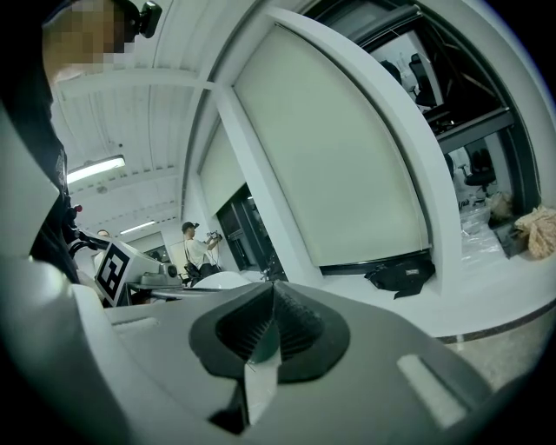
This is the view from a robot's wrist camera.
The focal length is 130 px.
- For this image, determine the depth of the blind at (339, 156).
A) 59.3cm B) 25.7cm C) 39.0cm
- A) 59.3cm
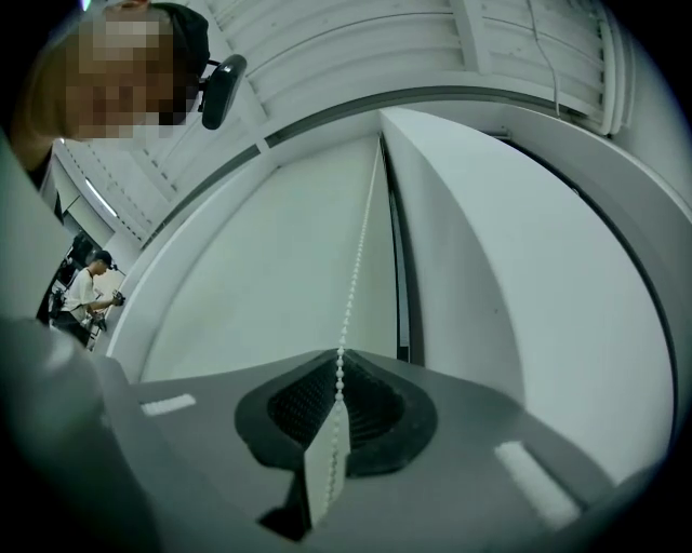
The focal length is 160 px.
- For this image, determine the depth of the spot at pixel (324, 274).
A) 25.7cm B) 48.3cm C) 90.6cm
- A) 25.7cm
